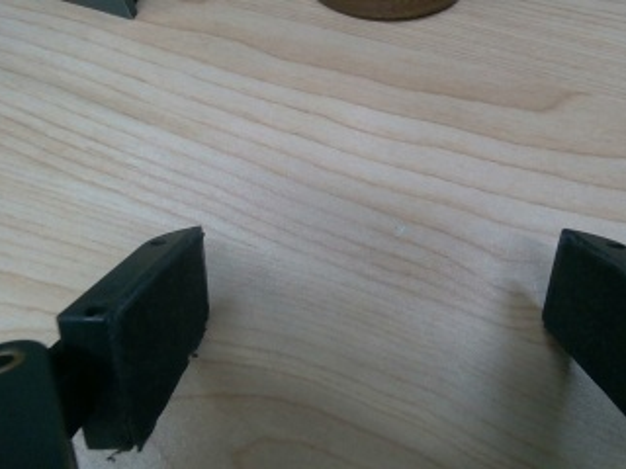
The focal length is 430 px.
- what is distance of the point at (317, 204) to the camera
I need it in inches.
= 4.6
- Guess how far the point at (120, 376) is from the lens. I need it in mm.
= 62
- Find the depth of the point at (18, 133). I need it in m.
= 0.136
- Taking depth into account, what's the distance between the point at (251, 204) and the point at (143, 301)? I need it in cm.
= 5.6
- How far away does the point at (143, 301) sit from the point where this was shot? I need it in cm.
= 6.7
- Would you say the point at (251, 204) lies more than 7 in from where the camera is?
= No.
